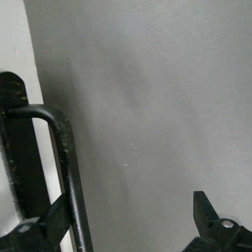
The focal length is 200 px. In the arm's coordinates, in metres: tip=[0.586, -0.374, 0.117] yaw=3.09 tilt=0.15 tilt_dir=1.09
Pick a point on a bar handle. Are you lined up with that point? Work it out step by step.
Bar handle: at (64, 168)
Spot straight below the gripper: (145, 152)
Error right in the image ~ -0.038 m
Error up in the image ~ 0.045 m (as if seen from straight overhead; perspective puts the point's pixel below the landing spot)
Image right, in the arm's axes = (cos(yaw), sin(yaw)) = (cos(3.09), sin(3.09)) = (-0.999, 0.052)
Image up, in the arm's axes = (-sin(yaw), cos(yaw)) = (-0.052, -0.999)
Move = error right * image right + error up * image up = -0.038 * (-0.999, 0.052) + 0.045 * (-0.052, -0.999) = (0.036, -0.047) m
Goal = tip + move = (0.586, -0.374) + (0.036, -0.047) = (0.622, -0.421) m
Length of the move = sqrt(0.036**2 + (-0.047)**2) = 0.059 m
Lined up (within 0.02 m)? 0.059 >= 0.02, so no
